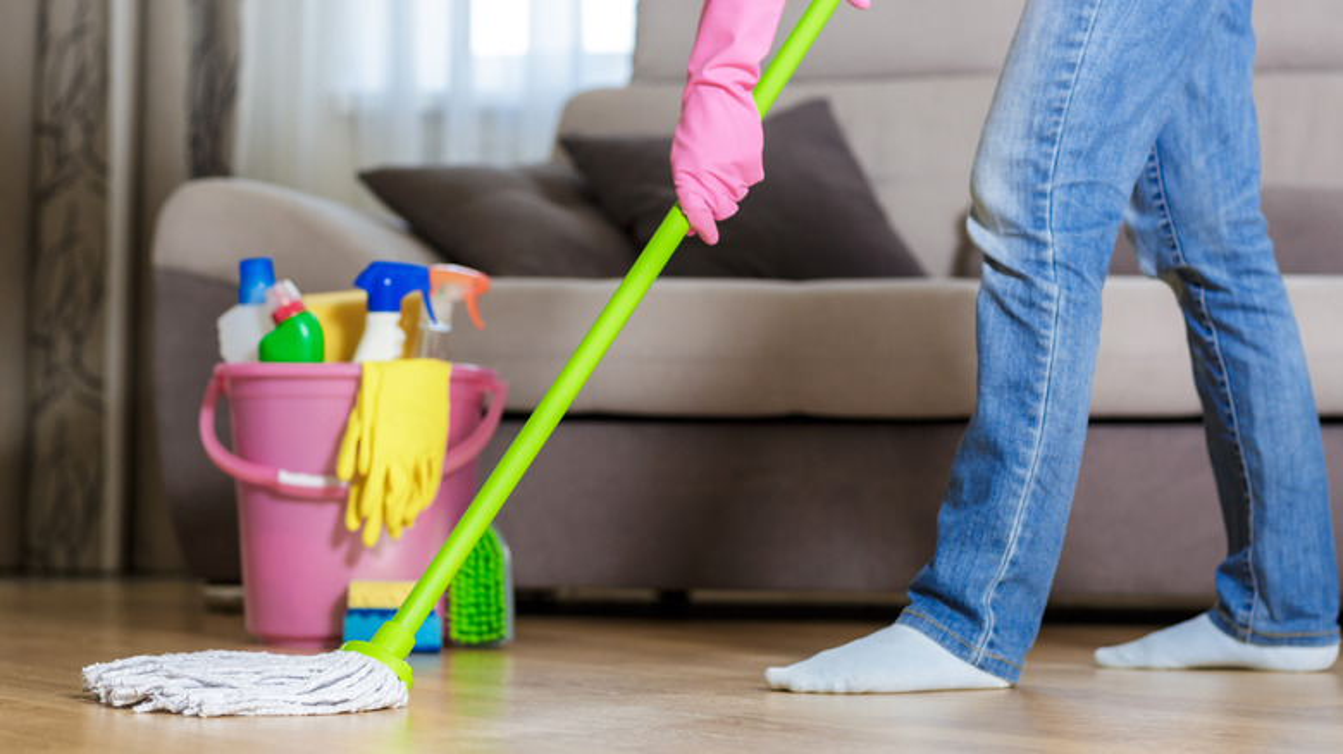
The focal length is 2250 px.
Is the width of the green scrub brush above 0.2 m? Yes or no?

No.

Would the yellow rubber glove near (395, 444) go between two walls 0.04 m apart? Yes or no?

No.

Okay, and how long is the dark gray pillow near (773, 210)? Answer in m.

0.48

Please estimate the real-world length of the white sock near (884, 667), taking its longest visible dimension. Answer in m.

0.22

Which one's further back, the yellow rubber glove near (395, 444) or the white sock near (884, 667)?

yellow rubber glove

